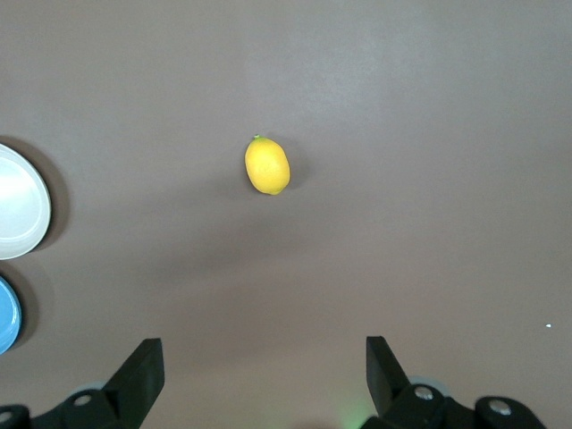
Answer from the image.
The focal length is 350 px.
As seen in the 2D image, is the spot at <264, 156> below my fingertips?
No.

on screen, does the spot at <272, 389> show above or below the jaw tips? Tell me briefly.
In the frame, the spot at <272, 389> is below the jaw tips.

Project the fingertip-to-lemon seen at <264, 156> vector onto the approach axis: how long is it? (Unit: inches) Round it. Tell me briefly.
13 inches forward.

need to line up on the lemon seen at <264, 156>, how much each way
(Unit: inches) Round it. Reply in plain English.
1 inch to the left and 4 inches up, then it's aligned.

